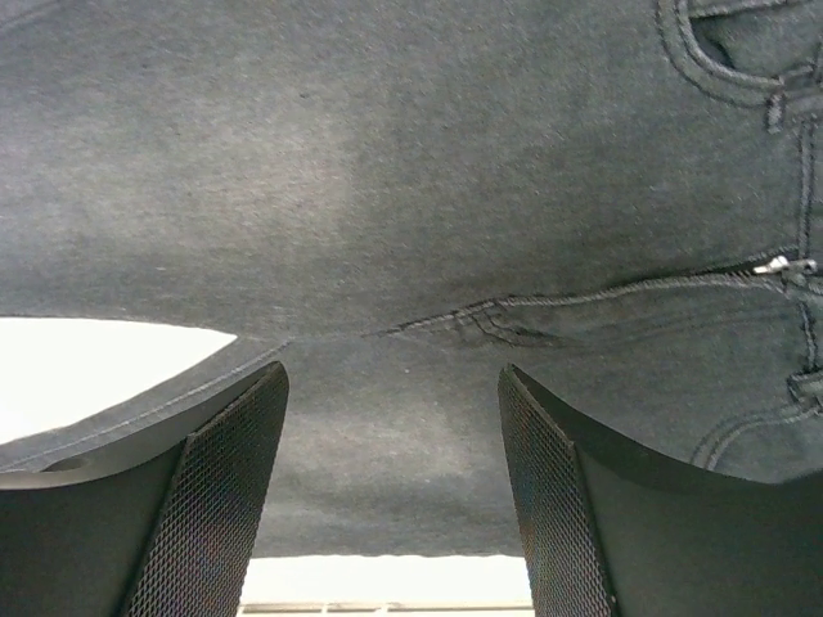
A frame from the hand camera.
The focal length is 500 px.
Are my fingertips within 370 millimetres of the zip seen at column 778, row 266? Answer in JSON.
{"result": true}
